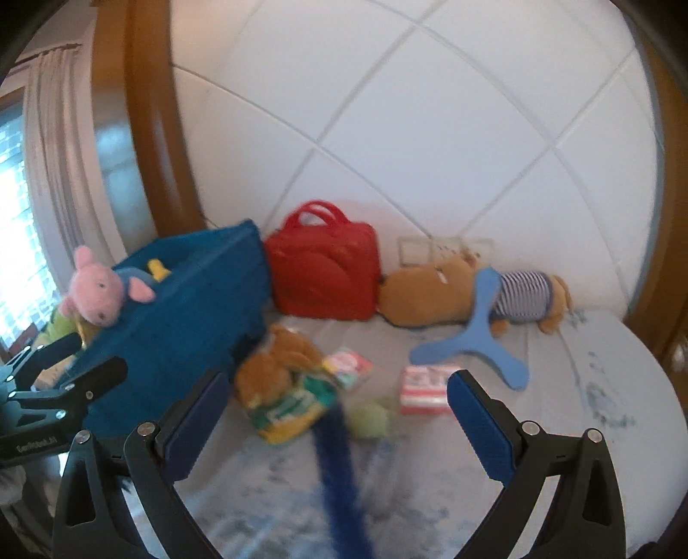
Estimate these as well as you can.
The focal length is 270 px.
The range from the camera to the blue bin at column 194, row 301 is 387 millimeters.
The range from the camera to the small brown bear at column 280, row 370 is 448 millimeters.
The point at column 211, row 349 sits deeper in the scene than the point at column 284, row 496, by 107 millimeters.
